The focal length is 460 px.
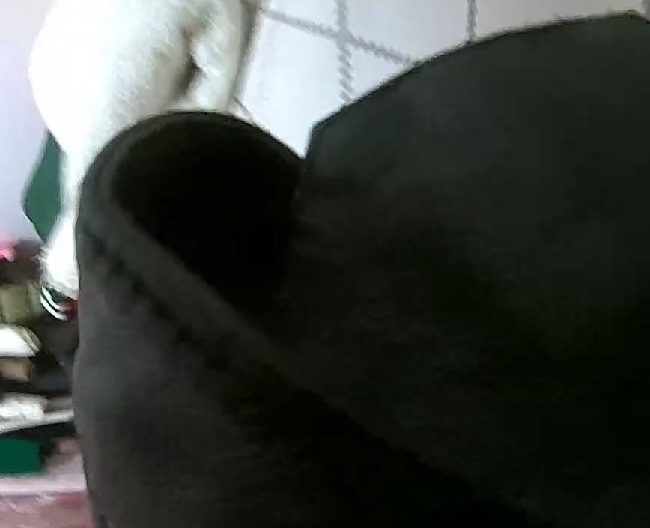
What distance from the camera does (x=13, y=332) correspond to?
1.424 m

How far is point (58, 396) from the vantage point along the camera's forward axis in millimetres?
1554

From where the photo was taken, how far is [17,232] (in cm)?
159.3

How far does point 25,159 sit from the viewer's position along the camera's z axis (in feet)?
4.320

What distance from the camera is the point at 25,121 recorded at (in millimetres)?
1198

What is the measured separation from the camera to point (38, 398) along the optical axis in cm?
147.6
